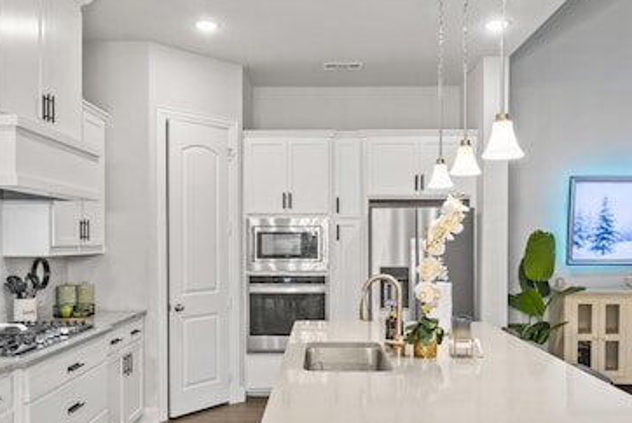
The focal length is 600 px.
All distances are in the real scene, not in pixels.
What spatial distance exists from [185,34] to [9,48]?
68.3 inches

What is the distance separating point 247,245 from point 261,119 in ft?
4.88

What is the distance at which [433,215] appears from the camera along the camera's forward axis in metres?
4.98

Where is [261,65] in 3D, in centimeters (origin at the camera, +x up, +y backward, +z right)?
(125, -524, -47)

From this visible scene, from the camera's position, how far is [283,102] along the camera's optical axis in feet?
19.7

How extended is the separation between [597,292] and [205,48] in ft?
13.2

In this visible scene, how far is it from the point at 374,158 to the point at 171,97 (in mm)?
1766

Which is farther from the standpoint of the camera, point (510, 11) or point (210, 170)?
point (210, 170)

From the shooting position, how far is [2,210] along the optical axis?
3.54 m

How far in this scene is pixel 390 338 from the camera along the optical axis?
103 inches

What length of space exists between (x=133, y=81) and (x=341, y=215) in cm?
200

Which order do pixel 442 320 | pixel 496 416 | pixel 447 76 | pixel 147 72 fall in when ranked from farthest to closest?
pixel 447 76, pixel 147 72, pixel 442 320, pixel 496 416

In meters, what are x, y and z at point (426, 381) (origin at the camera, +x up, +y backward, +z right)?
(-0.60, -2.05, 0.39)

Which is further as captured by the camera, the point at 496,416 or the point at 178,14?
the point at 178,14

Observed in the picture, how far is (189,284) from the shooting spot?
4672 millimetres

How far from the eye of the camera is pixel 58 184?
3.18 m

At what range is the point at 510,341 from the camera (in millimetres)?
2879

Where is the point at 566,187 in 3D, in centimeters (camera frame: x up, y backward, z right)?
(22, -584, 246)

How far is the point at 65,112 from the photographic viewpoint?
345 cm

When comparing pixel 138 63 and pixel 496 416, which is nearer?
pixel 496 416

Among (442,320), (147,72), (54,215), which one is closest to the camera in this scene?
(442,320)

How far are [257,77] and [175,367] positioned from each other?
275 cm

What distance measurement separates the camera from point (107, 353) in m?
3.65
